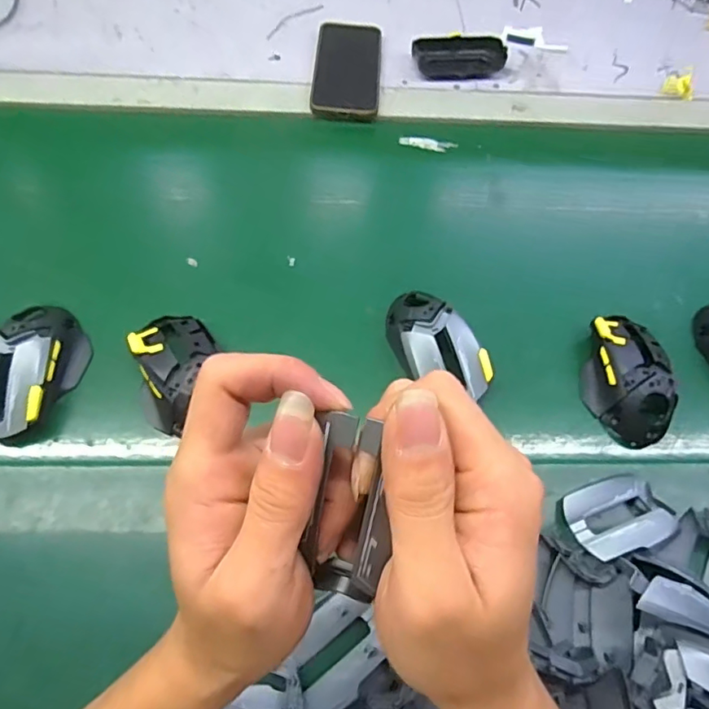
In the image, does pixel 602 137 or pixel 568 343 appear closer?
pixel 568 343

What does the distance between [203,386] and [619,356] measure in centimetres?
39.2

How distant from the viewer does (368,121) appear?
0.616 m

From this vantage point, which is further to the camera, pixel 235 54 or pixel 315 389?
pixel 235 54

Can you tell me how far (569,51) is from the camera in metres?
0.689

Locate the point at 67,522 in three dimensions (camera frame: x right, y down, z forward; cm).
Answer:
(-20.7, 12.1, 39.2)

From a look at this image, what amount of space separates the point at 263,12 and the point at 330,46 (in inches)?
4.84

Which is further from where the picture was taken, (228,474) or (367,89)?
(367,89)

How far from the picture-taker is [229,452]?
0.600 ft

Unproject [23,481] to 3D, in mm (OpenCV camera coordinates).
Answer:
(-246, 94, 403)

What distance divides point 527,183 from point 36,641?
59.6 cm

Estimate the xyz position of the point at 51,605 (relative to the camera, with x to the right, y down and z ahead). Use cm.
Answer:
(-21.1, 17.4, 37.7)

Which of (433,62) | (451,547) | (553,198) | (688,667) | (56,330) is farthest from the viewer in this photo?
(433,62)

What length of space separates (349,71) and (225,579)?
60.5 centimetres

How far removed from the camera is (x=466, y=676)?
0.565 ft

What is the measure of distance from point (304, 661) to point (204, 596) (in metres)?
0.227

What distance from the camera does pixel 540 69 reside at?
0.671m

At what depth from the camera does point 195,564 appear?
6.89 inches

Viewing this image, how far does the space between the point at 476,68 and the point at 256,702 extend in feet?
2.200

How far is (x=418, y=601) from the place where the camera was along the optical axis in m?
0.158

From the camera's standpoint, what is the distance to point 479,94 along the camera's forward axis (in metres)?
0.635

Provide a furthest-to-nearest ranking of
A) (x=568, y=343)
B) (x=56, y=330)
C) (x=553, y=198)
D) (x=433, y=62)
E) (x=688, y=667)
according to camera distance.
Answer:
1. (x=433, y=62)
2. (x=553, y=198)
3. (x=568, y=343)
4. (x=56, y=330)
5. (x=688, y=667)

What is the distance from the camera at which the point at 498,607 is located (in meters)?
0.161
